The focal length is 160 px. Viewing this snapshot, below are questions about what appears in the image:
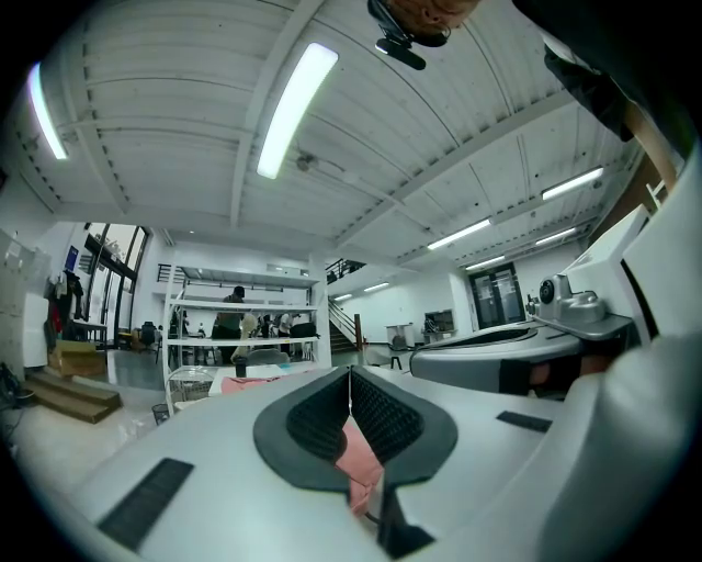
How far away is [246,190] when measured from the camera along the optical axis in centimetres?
186.6

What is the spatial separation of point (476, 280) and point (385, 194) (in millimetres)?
5633

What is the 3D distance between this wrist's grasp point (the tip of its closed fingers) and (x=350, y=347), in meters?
5.84

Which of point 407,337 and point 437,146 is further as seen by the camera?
point 407,337

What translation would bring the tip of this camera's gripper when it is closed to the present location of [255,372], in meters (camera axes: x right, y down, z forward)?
(-0.919, 0.801, 1.218)

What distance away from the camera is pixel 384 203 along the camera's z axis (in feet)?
7.79

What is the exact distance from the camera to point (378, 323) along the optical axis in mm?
5913

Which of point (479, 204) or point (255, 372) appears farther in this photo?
point (479, 204)

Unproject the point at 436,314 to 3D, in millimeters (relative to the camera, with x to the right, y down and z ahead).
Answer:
(2555, 962, 4629)

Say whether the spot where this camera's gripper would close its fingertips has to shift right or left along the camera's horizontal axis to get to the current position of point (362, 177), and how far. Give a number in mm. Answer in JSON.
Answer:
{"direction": "right", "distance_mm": 139}

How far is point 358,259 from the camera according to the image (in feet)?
12.37

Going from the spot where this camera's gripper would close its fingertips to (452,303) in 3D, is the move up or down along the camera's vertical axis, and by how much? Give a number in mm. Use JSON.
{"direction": "down", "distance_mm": 550}

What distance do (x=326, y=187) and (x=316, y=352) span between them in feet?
8.24

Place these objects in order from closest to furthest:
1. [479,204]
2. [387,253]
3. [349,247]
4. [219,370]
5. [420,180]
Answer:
[219,370] → [420,180] → [479,204] → [349,247] → [387,253]

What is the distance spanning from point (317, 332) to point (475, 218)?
3.80m

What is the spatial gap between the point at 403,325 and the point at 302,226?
4.21 m

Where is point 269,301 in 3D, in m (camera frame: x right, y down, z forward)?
(-3.751, 0.856, 7.106)

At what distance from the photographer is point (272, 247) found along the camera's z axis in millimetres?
3117

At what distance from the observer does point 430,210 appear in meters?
2.64

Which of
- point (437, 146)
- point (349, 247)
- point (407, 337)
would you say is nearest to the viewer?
point (437, 146)

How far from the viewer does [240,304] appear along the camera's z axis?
1714 millimetres

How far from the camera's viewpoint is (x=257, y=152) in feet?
4.51

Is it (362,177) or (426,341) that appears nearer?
(362,177)

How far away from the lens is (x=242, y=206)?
214.9 centimetres

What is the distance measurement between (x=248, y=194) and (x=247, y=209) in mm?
331

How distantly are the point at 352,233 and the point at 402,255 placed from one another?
6.703 feet

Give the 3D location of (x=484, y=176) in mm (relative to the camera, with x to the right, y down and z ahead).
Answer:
(1959, -1571, 1796)
